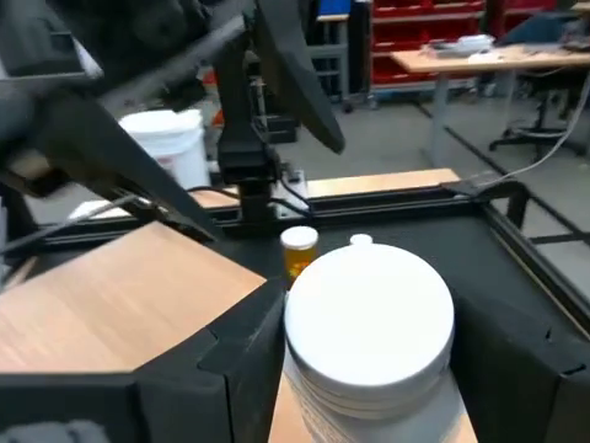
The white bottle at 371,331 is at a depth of 8.3 centimetres.
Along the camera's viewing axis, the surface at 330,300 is 9.0 centimetres out.
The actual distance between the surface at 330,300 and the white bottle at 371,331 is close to 1.2 centimetres.
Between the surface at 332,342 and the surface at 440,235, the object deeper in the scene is the surface at 440,235.
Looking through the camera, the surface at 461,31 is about 374.9 centimetres away.
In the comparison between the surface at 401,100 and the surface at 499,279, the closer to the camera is the surface at 499,279.
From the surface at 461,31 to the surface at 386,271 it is 439.6 centimetres.
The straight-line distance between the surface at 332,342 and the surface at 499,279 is 48.1 centimetres.
